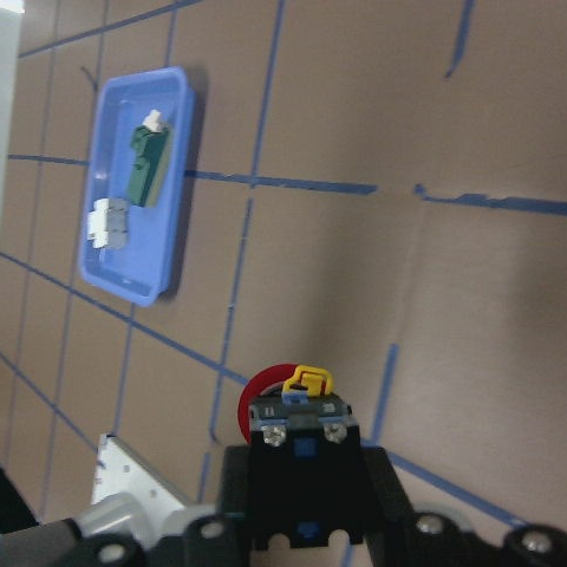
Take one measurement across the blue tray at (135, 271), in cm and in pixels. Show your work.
Physical size: about 35.4 cm
Edges: (119, 296), (150, 71)
Apparent size = sqrt((150 - 119)^2 + (296 - 71)^2) = 227 px
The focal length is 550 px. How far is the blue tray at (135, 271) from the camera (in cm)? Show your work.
Depth = focal length * physical size / apparent size = 550 * 35.4 / 227 = 85.8 cm
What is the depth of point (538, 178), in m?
0.418
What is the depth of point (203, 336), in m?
0.751
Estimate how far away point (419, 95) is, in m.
0.500
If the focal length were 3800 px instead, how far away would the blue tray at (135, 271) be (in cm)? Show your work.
Depth = focal length * physical size / apparent size = 3800 * 35.4 / 227 = 592.6 cm
